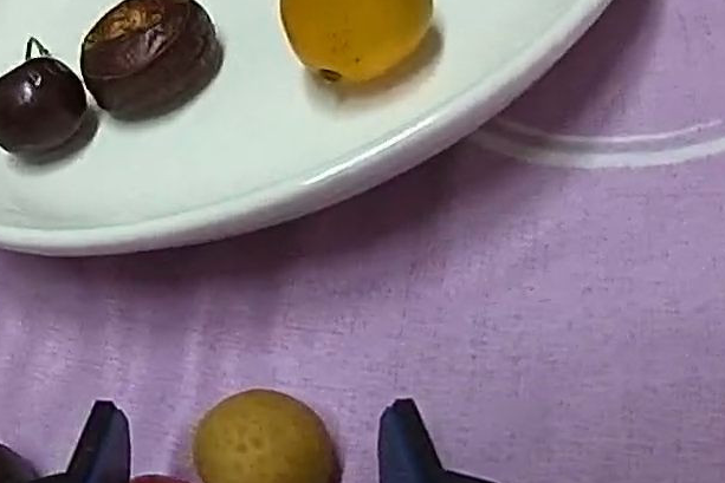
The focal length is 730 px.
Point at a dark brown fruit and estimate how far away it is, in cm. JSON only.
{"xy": [151, 50], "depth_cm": 18.8}
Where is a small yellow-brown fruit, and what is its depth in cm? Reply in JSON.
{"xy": [264, 449], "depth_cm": 12.1}
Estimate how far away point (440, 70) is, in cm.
16.8
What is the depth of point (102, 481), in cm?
10.0
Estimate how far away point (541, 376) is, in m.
0.13
